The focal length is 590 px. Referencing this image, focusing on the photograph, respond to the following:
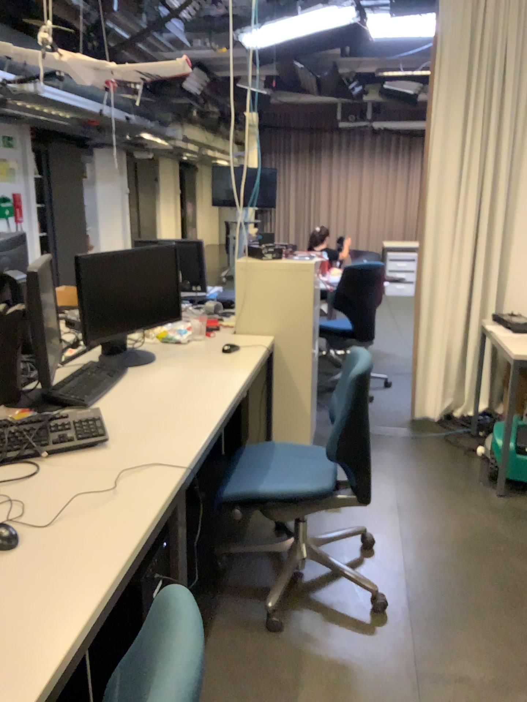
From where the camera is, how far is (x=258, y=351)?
107 inches

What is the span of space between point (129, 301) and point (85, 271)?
26 cm

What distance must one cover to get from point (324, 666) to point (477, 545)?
986 mm

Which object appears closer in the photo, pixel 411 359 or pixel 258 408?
pixel 258 408

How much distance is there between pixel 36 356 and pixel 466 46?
296 centimetres

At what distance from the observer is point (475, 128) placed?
3459 mm

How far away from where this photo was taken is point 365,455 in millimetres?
2121

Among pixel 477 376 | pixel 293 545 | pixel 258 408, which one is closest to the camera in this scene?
pixel 293 545

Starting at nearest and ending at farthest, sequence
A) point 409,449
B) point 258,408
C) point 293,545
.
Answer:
point 293,545
point 258,408
point 409,449

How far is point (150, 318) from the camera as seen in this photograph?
2.64 metres

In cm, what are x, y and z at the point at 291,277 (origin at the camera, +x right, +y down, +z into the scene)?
(13, -37, 300)

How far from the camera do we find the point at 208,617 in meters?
2.03

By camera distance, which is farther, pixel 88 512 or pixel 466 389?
pixel 466 389

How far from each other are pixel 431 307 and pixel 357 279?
62 centimetres

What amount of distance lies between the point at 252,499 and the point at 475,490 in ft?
4.73

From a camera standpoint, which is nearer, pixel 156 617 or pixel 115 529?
pixel 156 617

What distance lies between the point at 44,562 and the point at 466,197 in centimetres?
320

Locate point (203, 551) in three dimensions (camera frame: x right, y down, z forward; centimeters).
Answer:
(-24, 78, 228)

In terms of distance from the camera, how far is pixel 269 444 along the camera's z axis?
2.51 m

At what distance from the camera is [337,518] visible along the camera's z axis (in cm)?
263

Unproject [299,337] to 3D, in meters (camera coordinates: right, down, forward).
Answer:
(0.18, -0.06, 3.07)

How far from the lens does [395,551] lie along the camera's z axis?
247cm

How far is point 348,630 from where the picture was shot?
2025 mm
